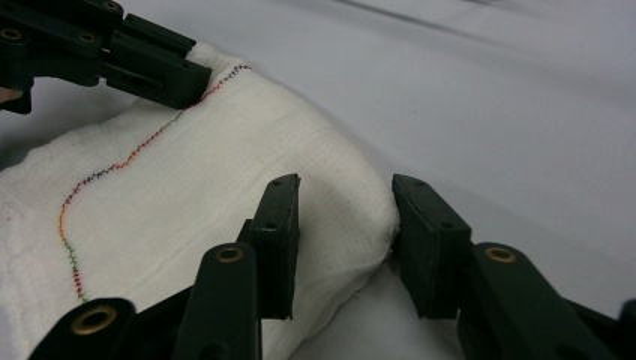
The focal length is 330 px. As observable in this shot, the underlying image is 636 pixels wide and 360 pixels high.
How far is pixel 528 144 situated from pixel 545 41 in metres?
0.053

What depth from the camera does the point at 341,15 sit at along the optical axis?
175 mm

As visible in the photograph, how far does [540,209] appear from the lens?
0.343 feet

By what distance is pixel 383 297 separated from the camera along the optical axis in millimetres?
104

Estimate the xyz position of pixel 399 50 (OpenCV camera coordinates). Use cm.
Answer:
(3.9, -6.1, 15.2)

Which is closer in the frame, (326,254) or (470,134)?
(326,254)

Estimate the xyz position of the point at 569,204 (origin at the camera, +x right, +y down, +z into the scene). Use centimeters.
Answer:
(8.0, 0.8, 10.3)

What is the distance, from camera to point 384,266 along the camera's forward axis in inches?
4.27

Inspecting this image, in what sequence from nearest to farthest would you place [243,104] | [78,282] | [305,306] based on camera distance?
[305,306], [78,282], [243,104]

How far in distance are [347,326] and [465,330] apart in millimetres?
43

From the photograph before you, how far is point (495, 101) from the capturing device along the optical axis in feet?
0.417

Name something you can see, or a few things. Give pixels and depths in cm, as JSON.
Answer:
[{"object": "cloth", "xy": [224, 164], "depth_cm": 12.7}]

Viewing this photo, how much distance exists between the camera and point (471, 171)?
0.381 ft

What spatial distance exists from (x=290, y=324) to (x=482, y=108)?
4.19 inches

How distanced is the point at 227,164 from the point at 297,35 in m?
0.091

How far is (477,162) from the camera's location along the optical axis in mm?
117

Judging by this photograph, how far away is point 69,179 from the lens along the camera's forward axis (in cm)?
14.3

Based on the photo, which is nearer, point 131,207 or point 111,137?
point 131,207
